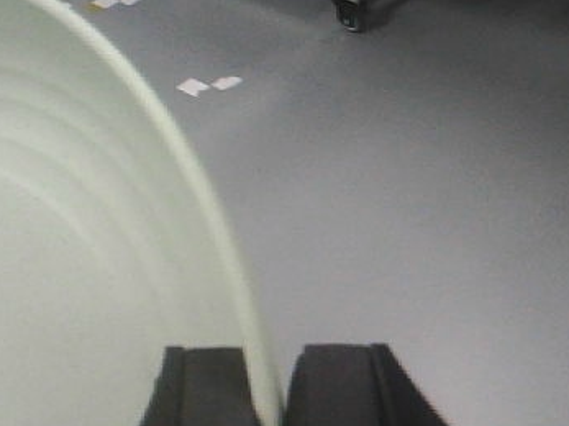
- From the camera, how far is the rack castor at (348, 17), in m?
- ~1.944 metres
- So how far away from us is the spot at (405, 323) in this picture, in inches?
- ~53.1 inches
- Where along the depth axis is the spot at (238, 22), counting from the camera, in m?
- ~2.103 metres
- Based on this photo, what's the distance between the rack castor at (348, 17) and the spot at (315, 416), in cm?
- ~191.8 centimetres
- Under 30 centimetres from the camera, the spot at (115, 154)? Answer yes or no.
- Yes
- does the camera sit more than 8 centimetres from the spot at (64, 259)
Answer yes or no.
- Yes
